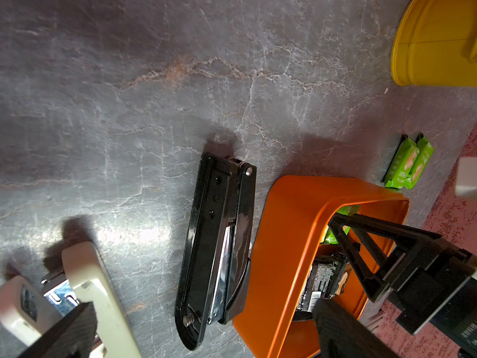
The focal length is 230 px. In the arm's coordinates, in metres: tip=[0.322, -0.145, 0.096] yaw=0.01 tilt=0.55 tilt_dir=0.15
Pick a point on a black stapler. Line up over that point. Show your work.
Black stapler: at (218, 248)
Going straight down, the gripper lands at: (142, 216)
Error right in the picture: about 0.045 m
Error up in the picture: about -0.025 m
Picture right, in the arm's axes = (cos(yaw), sin(yaw)) = (cos(0.01), sin(0.01)) = (1.000, 0.010)
Picture up, in the arm's axes = (-sin(yaw), cos(yaw)) = (-0.010, 1.000)
Move = error right * picture right + error up * picture up = 0.045 * (1.000, 0.010) + (-0.025) * (-0.010, 1.000) = (0.045, -0.025) m
New position = tip + move = (0.322, -0.145) + (0.045, -0.025) = (0.367, -0.170) m
Distance to move = sqrt(0.045^2 + (-0.025)^2) = 0.051 m
Lined up to begin with (within 0.02 m)? 0.051 >= 0.02, so no
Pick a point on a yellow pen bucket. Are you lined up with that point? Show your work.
Yellow pen bucket: at (463, 34)
Going straight down, the gripper lands at: (142, 216)
Error right in the picture: about 0.285 m
Error up in the picture: about 0.116 m
Picture right, in the arm's axes = (cos(yaw), sin(yaw)) = (cos(0.01), sin(0.01)) = (1.000, 0.010)
Picture up, in the arm's axes = (-sin(yaw), cos(yaw)) = (-0.010, 1.000)
Move = error right * picture right + error up * picture up = 0.285 * (1.000, 0.010) + 0.116 * (-0.010, 1.000) = (0.284, 0.119) m
New position = tip + move = (0.322, -0.145) + (0.284, 0.119) = (0.606, -0.026) m
Distance to move = sqrt(0.284^2 + 0.119^2) = 0.308 m
Lined up (within 0.02 m)? 0.308 >= 0.02, so no
